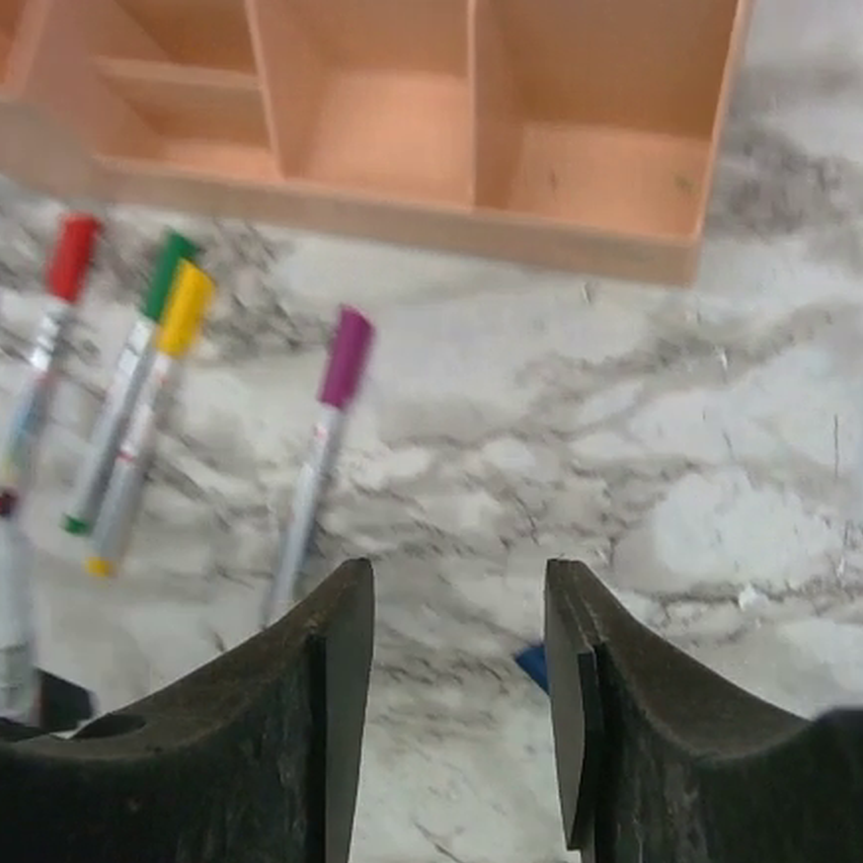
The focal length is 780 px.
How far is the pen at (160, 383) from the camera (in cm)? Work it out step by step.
Real size ~ 13.9 cm
Edge pixels: (98, 575), (198, 269)
Size in pixels = sqrt((198 - 98)**2 + (575 - 269)**2) = 322 px
Distance from the camera = focal length * real size / size in pixels = 780 * 13.9 / 322 = 33.7 cm
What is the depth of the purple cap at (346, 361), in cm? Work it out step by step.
Real size ~ 4.0 cm
Edge pixels: (335, 408), (359, 312)
Size in pixels = sqrt((359 - 335)**2 + (408 - 312)**2) = 99 px
Distance from the camera = focal length * real size / size in pixels = 780 * 4.0 / 99 = 31.5 cm
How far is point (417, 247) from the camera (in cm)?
32.6
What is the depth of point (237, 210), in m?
0.336
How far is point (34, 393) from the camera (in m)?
0.348
